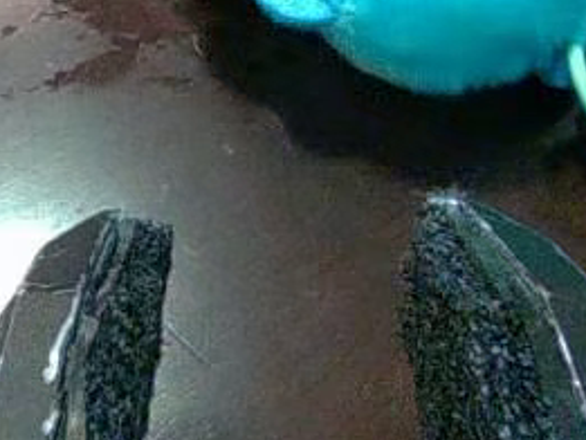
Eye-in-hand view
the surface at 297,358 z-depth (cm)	15
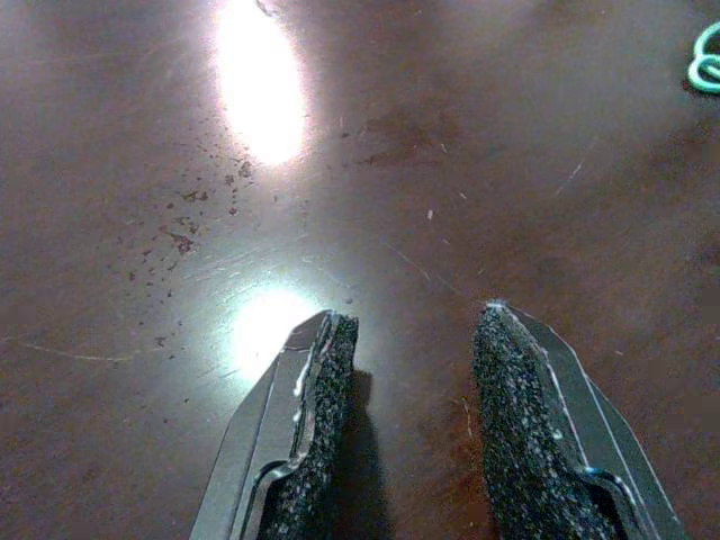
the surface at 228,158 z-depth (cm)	17
